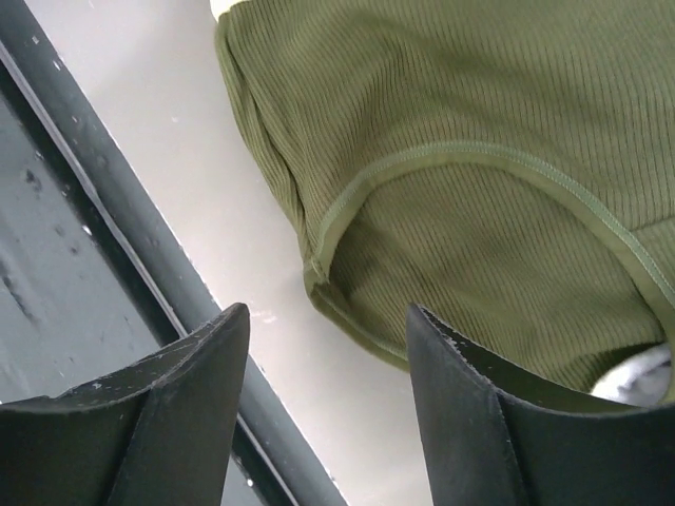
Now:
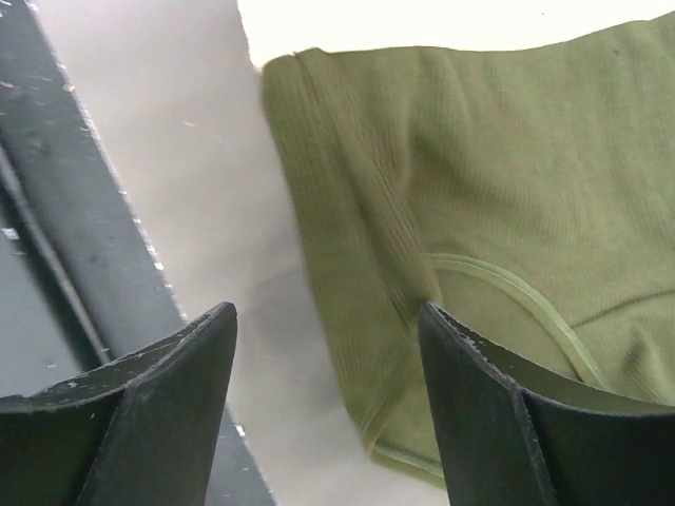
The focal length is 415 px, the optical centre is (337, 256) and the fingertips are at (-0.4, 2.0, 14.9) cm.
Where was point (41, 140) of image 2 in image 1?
[101, 155]
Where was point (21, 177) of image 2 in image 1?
[96, 186]
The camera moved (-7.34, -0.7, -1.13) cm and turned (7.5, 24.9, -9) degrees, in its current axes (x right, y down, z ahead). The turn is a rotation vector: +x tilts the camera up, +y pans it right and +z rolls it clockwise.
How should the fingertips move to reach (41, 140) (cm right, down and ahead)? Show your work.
In image 1: (101, 155)
Lens distortion: small
Corrected for the turn = (101, 155) rotated by (-7.5, -24.9, 9) degrees = (-197, 110)
Shift in x = -197 - 41 = -238 px
Pixels from centre = -197 - 337 = -534 px
Depth = (focal length * move right - pixels from centre * move ahead) / shift = (415 * (-7.34) - (-534) * (-1.13)) / (-238) = (-3046.1 - 603.42) / (-238) = -3649.52 / (-238) = 15.3 cm
Right of the camera: about -11.1 cm
Down from the camera: about -4.3 cm
Offset = (right, down, depth) - fingertips = (-11.1, -4.3, 15.3) - (-0.4, 2.0, 14.9) = (-10.7, -6.3, 0.4) cm
Would closing now pinch that exact spot? no
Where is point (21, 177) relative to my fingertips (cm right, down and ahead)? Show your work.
In image 1: (96, 186)
Lens distortion: small
Corrected for the turn = (96, 186) rotated by (-7.5, -24.9, 9) degrees = (-222, 150)
Shift in x = -222 - 21 = -243 px
Pixels from centre = -222 - 337 = -559 px
Depth = (focal length * move right - pixels from centre * move ahead) / shift = (415 * (-7.34) - (-559) * (-1.13)) / (-243) = (-3046.1 - 631.67) / (-243) = -3677.77 / (-243) = 15.1 cm
Right of the camera: about -11.7 cm
Down from the camera: about -2.9 cm
Offset = (right, down, depth) - fingertips = (-11.7, -2.9, 15.1) - (-0.4, 2.0, 14.9) = (-11.3, -4.9, 0.2) cm
Would closing now pinch that exact spot? no
